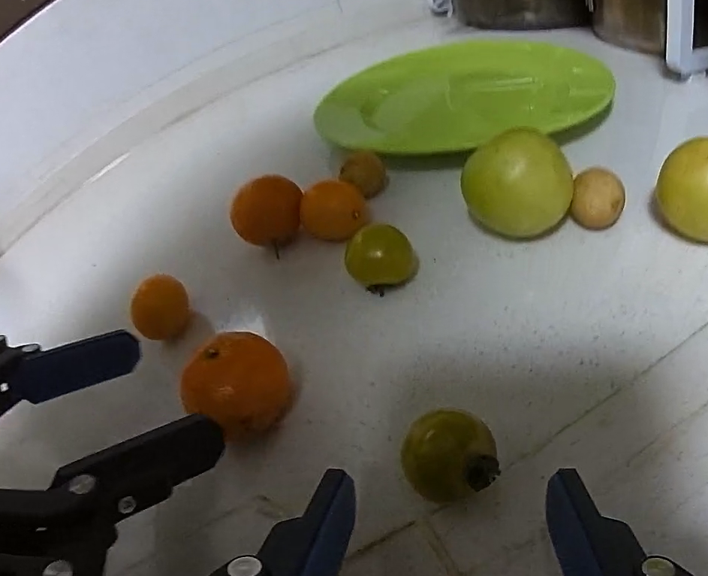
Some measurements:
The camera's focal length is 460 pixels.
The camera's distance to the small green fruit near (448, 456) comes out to 120 mm.
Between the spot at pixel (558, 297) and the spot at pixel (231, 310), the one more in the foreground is the spot at pixel (558, 297).
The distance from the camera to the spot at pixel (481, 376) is 160 mm.
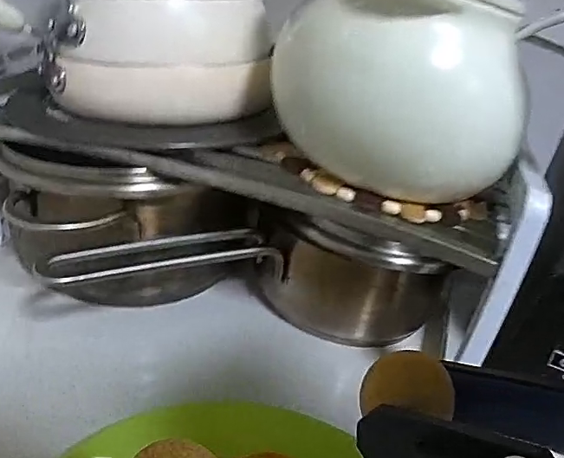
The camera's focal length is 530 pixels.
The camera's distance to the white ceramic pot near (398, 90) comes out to 256 mm.
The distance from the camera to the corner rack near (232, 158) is 323 mm.
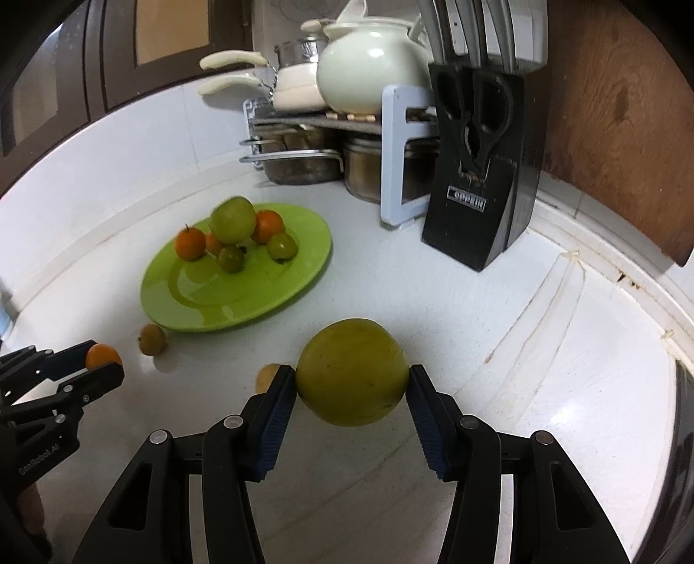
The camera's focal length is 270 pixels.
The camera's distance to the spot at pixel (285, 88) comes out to 329 mm.
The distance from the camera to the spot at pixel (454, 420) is 77 mm.
